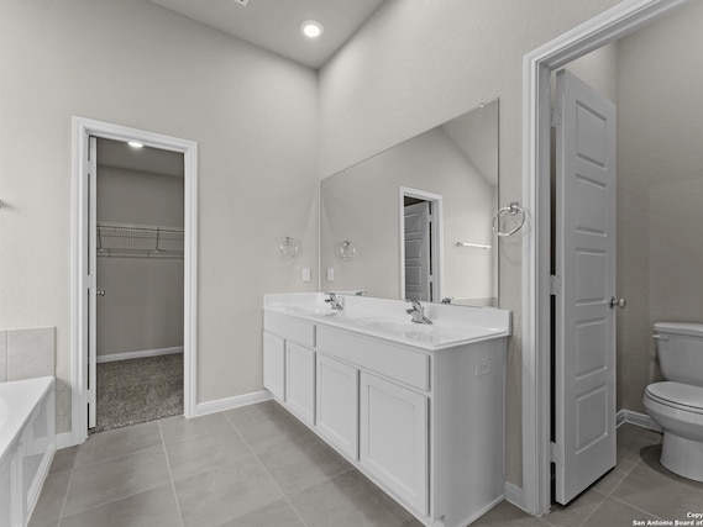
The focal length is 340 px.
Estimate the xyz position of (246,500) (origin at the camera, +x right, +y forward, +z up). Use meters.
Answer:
(-0.52, 1.69, -1.18)

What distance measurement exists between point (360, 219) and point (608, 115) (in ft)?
5.54

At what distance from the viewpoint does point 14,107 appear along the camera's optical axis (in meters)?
2.04

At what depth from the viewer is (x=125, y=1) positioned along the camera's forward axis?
7.91 feet

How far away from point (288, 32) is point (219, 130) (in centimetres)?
98

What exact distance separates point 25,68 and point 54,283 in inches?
53.3

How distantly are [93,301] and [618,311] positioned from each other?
3840 mm

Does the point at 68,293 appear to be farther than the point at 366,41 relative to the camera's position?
No

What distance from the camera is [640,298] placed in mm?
2581

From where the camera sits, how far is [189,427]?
96.3 inches

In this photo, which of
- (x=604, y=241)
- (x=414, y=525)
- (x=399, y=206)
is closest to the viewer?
(x=414, y=525)

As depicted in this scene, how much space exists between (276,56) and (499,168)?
2.38 m

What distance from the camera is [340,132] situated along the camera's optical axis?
3.00m

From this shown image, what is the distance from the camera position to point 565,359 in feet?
5.54

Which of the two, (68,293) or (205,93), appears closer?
(68,293)

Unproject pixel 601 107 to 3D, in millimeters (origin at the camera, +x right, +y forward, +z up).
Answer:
(1410, 1968, 881)

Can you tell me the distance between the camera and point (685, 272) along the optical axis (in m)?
2.41

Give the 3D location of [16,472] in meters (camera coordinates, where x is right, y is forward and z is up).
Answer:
(-1.42, 1.41, -0.89)

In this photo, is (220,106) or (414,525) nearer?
(414,525)

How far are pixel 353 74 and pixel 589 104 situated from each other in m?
1.73

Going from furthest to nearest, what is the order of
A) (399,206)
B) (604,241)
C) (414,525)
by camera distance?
(399,206) → (604,241) → (414,525)

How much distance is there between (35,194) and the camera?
209cm

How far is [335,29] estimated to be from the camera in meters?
2.76
